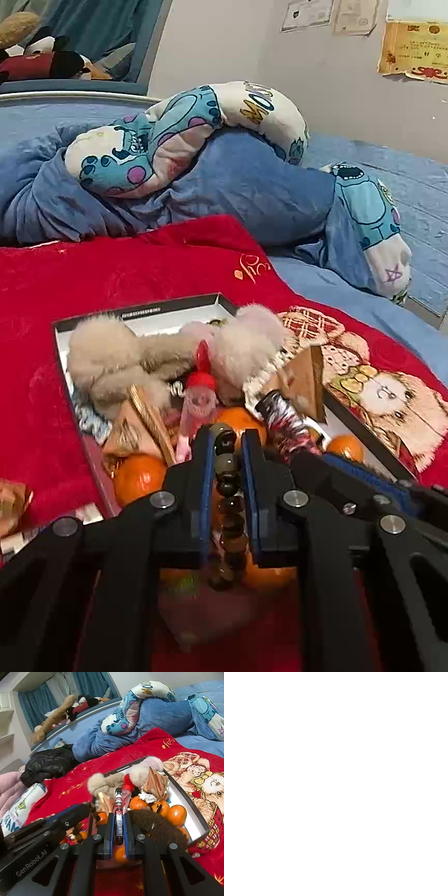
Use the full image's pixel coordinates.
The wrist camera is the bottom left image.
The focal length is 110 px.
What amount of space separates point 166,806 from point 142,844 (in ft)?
0.387

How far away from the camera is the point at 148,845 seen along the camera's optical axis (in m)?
0.065

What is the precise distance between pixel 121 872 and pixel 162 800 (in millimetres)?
155

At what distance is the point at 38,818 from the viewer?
423 millimetres

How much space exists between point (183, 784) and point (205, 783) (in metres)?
0.060

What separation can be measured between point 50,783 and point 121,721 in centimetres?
66.9

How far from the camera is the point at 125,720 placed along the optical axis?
0.612 m

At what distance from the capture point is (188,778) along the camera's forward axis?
0.228 m

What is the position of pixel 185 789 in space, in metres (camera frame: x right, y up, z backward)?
(0.177, -0.012, -0.211)

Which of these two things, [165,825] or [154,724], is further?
[154,724]

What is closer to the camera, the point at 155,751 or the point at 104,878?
the point at 104,878

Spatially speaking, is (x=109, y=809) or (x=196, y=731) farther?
(x=196, y=731)

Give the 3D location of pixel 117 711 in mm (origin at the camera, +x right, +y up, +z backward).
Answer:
(34, 552, -671)

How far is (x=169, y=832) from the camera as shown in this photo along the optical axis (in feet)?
0.327

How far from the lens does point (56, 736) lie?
45.90 inches

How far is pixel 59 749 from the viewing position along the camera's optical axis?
0.903 m

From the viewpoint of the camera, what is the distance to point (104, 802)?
0.238 meters
